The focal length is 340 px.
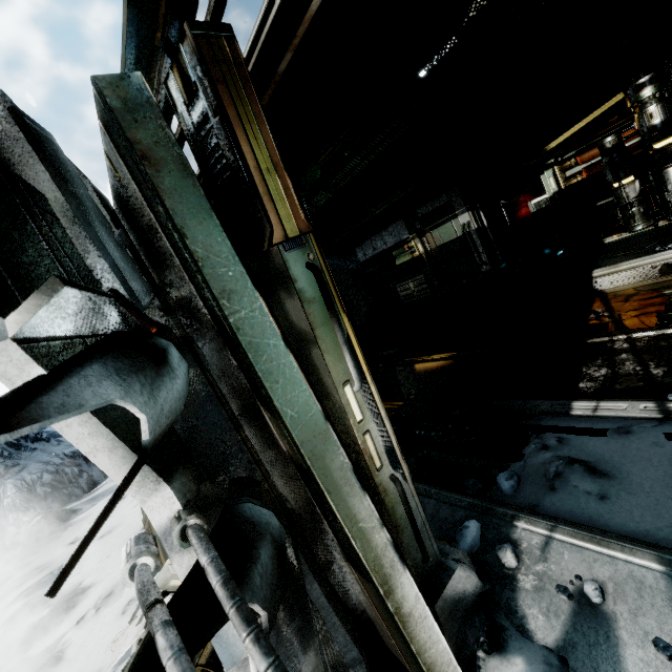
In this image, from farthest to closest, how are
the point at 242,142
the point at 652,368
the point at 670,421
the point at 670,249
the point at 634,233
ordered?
the point at 634,233, the point at 670,249, the point at 652,368, the point at 670,421, the point at 242,142

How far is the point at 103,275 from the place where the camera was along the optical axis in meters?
1.45

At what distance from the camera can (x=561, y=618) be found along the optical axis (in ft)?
5.04

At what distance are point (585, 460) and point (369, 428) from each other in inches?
95.1

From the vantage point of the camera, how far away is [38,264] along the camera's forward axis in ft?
3.26

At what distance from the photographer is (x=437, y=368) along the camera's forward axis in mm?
6289

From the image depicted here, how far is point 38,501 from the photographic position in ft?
29.0

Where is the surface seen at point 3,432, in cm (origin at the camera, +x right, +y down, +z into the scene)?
(-63, 18, 64)

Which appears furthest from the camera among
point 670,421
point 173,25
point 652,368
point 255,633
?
point 652,368

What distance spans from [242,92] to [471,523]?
2501 mm

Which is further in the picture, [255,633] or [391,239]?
[391,239]

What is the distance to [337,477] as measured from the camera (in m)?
1.27

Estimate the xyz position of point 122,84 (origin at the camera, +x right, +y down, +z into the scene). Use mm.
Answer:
(-671, -790, 1056)

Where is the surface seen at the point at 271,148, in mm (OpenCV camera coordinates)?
(-208, -604, 1082)

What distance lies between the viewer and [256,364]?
45.8 inches

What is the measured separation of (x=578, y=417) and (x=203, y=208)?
383 centimetres

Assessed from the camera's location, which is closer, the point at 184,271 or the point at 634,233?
the point at 184,271

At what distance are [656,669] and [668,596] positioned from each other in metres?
0.31

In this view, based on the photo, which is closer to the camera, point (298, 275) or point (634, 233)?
point (298, 275)

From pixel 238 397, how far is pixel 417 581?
1185 mm

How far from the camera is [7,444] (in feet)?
33.3

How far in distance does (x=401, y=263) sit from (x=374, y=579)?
1057 cm

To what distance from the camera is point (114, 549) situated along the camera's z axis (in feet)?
16.6
